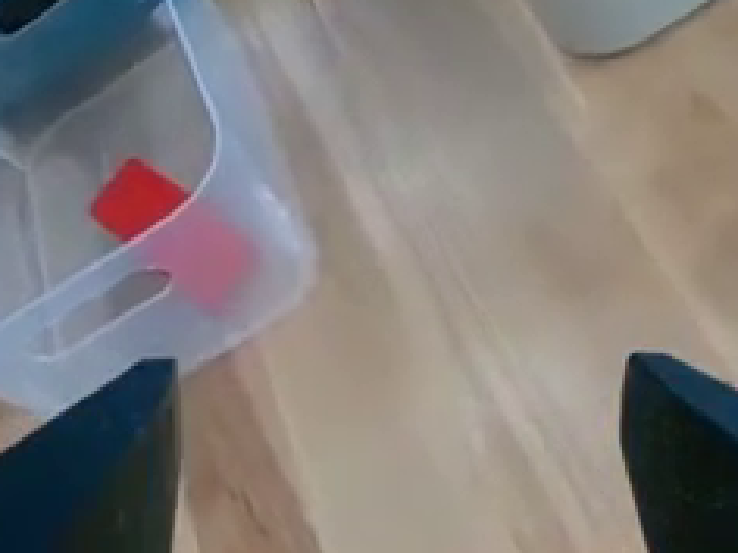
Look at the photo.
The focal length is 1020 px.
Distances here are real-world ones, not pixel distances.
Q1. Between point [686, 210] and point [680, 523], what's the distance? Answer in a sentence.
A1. The distance is about 246 millimeters.

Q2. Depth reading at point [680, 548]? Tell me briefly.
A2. 94 millimeters from the camera.

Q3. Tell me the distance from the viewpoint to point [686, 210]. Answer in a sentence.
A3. Its depth is about 325 millimeters.

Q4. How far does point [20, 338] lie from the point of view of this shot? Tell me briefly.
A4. 326 millimeters from the camera.

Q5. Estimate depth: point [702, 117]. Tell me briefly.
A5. About 338 millimeters.

